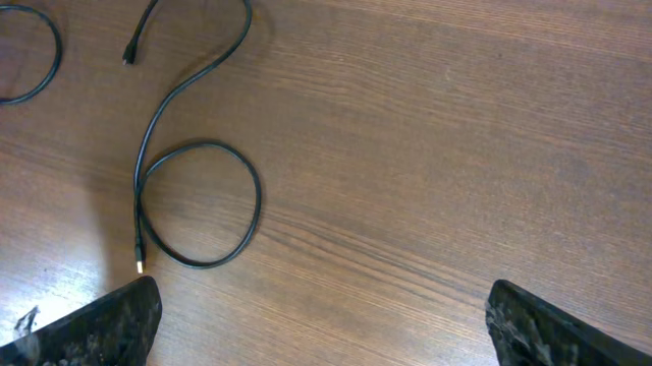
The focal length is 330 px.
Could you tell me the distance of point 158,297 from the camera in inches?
3.71

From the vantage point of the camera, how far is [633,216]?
29.9 centimetres

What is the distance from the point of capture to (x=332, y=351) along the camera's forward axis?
0.33m

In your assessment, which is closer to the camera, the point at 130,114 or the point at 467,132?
the point at 467,132

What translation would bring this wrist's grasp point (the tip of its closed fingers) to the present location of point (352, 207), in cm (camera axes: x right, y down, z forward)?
(3.1, -0.8, 24.8)

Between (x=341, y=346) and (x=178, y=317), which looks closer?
(x=341, y=346)

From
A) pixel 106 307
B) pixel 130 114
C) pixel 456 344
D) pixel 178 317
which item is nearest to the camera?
pixel 106 307

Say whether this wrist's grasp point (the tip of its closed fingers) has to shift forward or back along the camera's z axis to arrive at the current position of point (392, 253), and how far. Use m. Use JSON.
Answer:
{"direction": "forward", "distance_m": 0.237}

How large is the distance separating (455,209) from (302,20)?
0.870 ft

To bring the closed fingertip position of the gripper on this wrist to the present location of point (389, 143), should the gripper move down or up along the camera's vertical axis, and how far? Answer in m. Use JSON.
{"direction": "up", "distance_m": 0.074}

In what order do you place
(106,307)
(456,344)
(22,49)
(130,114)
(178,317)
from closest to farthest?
(106,307) → (456,344) → (178,317) → (130,114) → (22,49)

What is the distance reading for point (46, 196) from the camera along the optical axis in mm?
409

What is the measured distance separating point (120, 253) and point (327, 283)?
246 mm

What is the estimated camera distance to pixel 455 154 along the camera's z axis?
0.33m

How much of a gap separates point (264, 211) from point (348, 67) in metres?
0.18

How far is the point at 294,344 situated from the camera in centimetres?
34.0

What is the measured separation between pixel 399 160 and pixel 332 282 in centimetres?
14.3

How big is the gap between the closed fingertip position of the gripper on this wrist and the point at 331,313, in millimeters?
262

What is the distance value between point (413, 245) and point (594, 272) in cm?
16.3

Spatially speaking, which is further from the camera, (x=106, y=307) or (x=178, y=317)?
(x=178, y=317)

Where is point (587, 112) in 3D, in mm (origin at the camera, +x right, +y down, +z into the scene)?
(253, -67, 313)

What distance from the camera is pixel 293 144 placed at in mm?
360

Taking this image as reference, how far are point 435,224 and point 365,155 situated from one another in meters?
0.10

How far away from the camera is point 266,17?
0.38 m

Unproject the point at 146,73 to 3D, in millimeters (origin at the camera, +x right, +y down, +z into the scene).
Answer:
(-216, -132, 401)

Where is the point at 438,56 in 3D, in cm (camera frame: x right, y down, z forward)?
(12.0, -13.1, 34.3)

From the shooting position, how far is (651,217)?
297 mm
